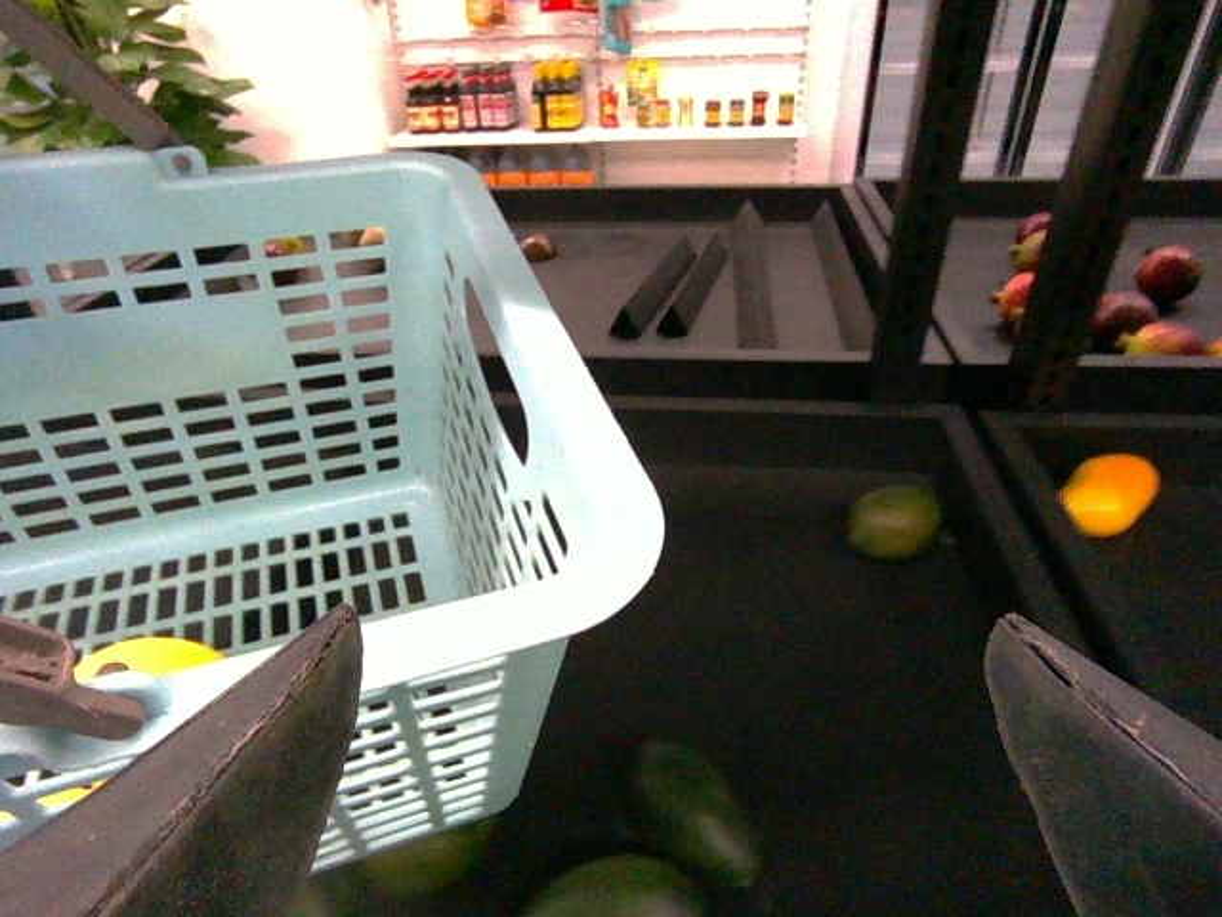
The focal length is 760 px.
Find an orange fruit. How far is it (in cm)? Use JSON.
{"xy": [1108, 490], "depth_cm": 72.9}
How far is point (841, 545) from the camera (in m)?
0.73
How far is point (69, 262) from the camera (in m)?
0.34
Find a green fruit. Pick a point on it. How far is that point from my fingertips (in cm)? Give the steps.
Where the fingertips would meet: pixel (671, 639), depth ≈ 10.0 cm
Green fruit: pixel (894, 522), depth ≈ 69.8 cm
Forward = object depth - fingertip depth = 69.8 - 10.0 = 59.8 cm
Right of the fingertips ≈ 25.2 cm
Down from the fingertips ≈ 2.8 cm
Distance = √(forward² + right² + down²) = √(59.8² + 25.2² + 2.8²) = 65.0 cm
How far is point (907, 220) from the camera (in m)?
0.73
